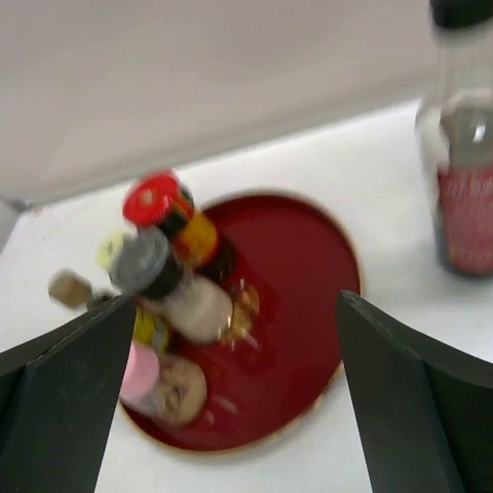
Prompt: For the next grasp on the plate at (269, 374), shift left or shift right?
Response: From what I can see, right.

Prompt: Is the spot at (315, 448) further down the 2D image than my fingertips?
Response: Yes.

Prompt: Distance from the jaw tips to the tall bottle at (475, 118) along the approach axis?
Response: 12.1 cm in the pointing direction.

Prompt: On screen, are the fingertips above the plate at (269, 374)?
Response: Yes.

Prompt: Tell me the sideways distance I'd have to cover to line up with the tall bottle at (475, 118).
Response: From here, 13.5 cm to the right.

